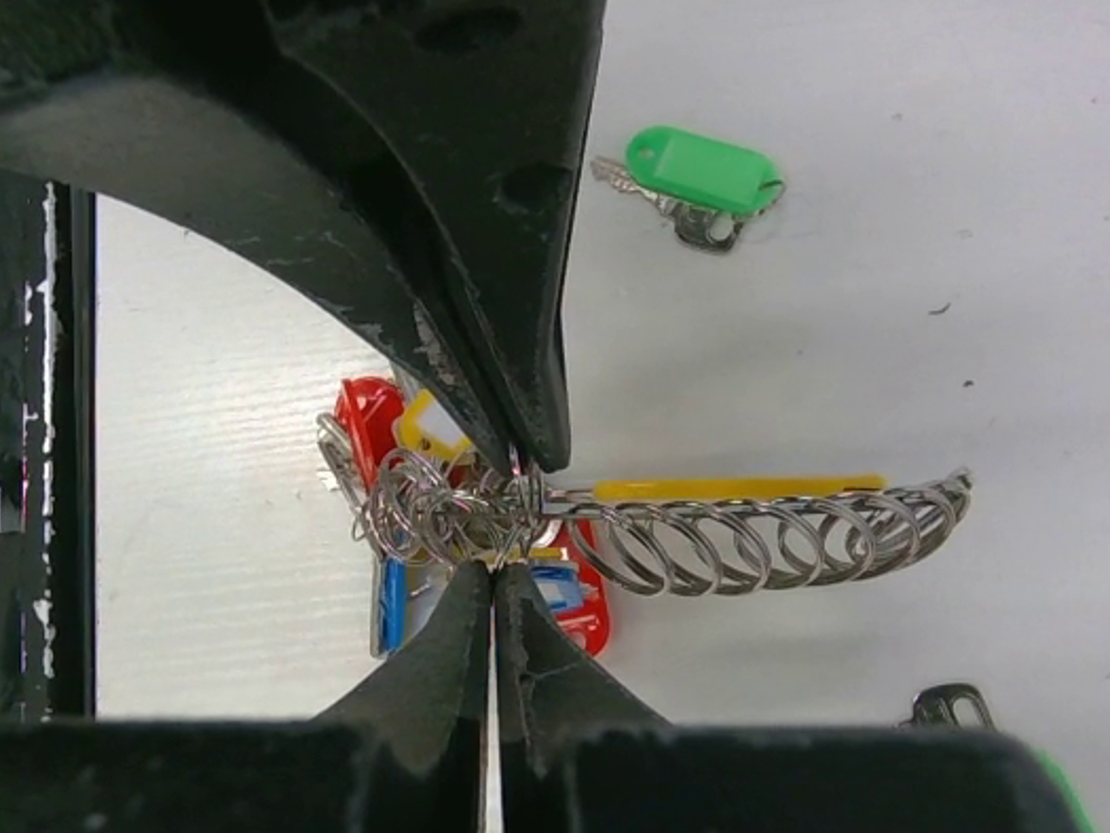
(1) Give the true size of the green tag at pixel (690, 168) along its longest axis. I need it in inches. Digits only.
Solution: 2
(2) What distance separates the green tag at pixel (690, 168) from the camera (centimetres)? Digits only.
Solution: 25
